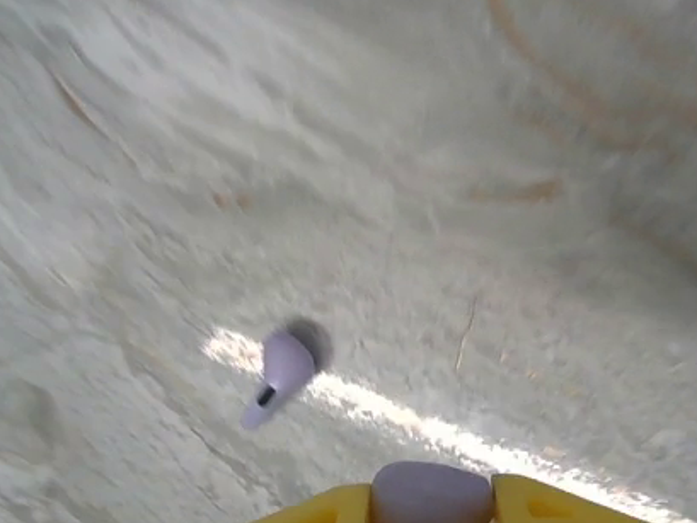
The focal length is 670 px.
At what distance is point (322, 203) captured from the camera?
0.18m

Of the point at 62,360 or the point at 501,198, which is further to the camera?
the point at 62,360

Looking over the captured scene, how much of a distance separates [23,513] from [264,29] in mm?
183

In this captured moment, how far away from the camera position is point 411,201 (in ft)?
0.56

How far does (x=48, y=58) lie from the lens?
21.3cm

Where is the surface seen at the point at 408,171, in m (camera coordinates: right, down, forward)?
(0.016, -0.023, 0.172)

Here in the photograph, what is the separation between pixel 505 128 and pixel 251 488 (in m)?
0.13

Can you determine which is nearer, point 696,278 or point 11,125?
point 696,278

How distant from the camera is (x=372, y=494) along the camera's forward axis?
0.09 meters

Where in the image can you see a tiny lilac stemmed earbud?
(430,498)

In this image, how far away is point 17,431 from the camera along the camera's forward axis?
23.7 cm

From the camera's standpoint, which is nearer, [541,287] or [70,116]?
[541,287]

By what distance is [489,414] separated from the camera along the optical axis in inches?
6.71

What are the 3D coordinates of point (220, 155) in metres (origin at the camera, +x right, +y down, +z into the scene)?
(-0.035, -0.030, 0.193)

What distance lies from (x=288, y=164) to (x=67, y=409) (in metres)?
0.11

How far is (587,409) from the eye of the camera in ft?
0.53

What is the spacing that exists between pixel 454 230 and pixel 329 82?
0.05 m

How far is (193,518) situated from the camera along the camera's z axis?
21.2 cm
